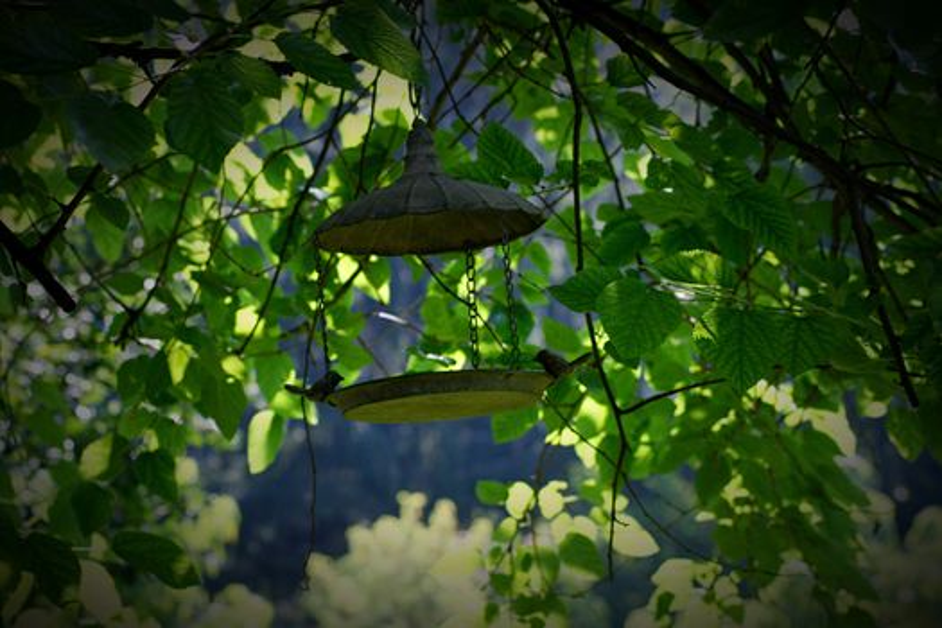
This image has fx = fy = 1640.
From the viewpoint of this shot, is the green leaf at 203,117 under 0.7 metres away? no
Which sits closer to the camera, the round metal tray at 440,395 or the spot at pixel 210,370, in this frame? the round metal tray at 440,395
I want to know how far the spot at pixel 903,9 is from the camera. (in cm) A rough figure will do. about 126 centimetres
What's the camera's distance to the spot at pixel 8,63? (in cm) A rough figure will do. about 131 centimetres
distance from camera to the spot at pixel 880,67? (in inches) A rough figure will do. about 93 inches
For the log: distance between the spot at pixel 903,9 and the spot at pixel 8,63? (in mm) about 706 millimetres
